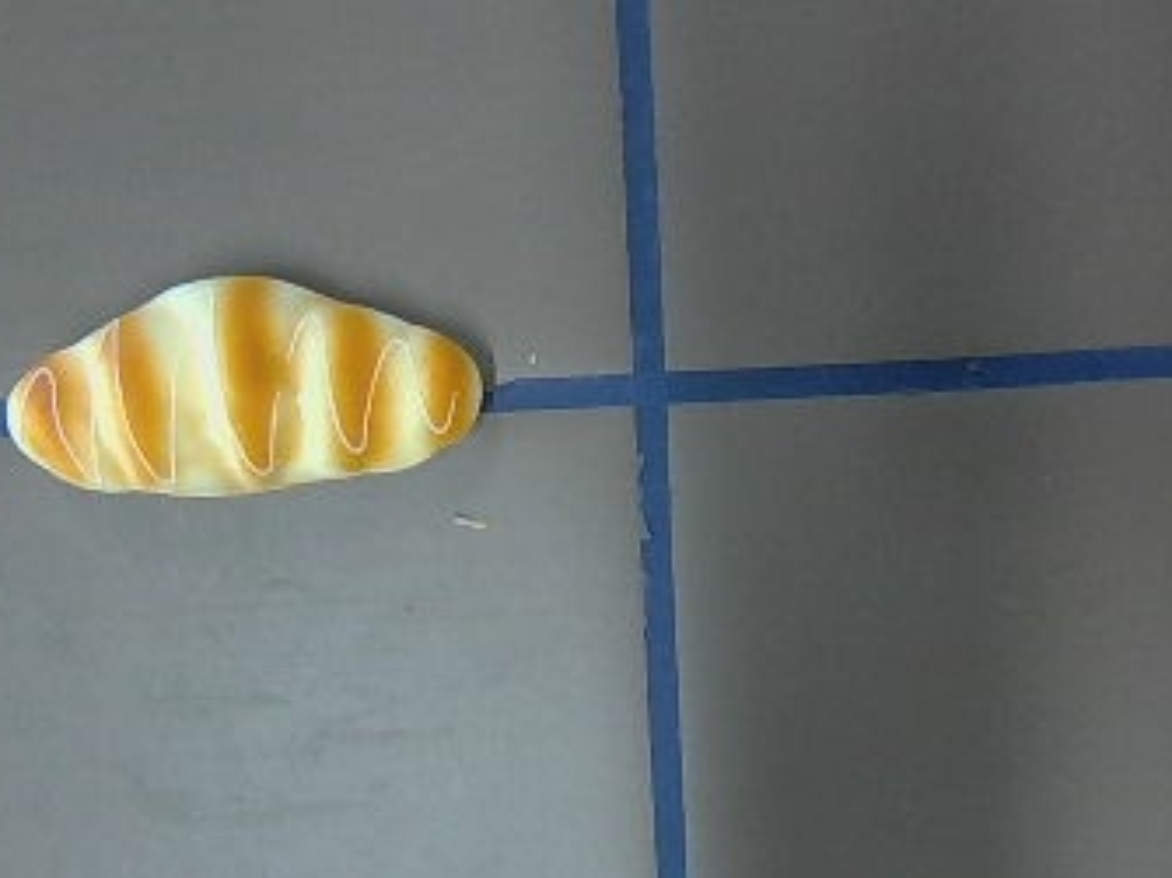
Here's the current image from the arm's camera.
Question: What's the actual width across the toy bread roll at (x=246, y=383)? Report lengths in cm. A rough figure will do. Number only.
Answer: 6

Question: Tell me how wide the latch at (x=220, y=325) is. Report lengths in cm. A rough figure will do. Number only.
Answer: Not in the image.

